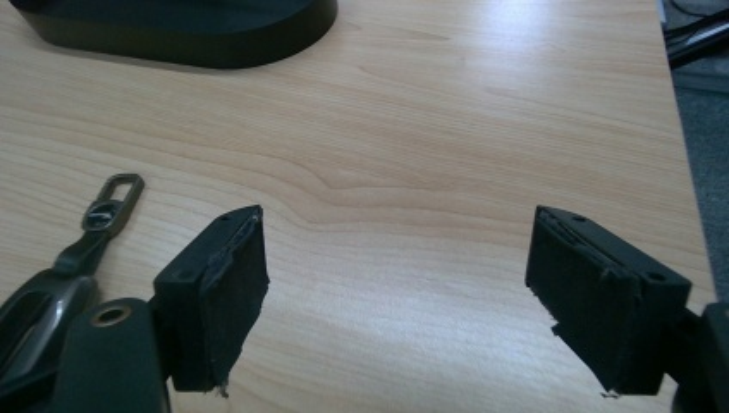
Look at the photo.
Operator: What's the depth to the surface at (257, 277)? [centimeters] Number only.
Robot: 8.9
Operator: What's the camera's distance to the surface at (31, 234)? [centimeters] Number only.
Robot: 21.2
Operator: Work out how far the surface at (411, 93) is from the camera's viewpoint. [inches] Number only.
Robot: 10.1
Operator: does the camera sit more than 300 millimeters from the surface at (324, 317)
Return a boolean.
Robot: False
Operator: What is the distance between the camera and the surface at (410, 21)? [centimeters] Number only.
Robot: 30.7
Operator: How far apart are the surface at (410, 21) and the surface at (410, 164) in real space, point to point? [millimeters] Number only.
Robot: 153
